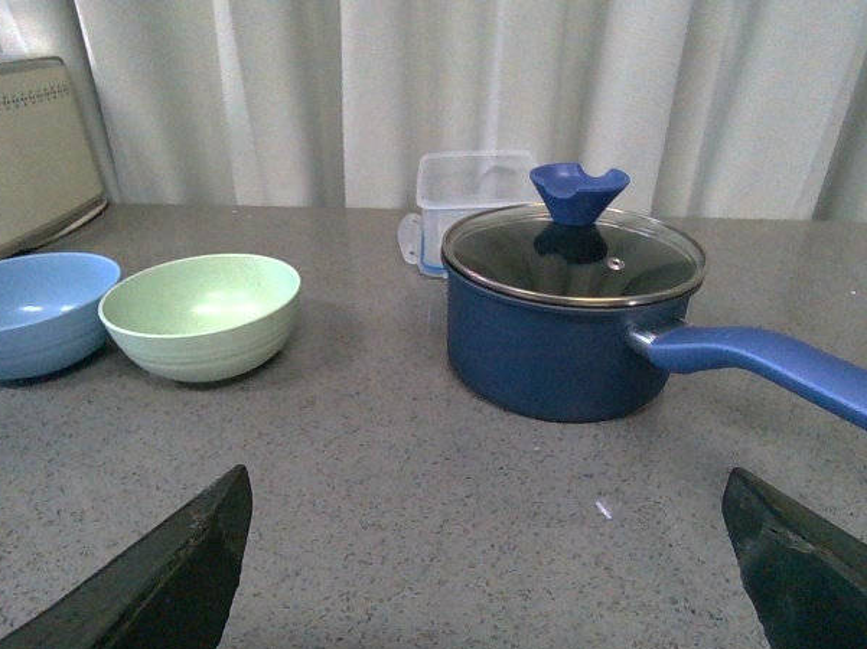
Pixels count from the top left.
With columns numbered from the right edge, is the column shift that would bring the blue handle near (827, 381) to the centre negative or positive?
positive
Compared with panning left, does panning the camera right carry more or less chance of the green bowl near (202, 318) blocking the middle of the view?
less
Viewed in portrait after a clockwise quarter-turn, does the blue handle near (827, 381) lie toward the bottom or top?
bottom
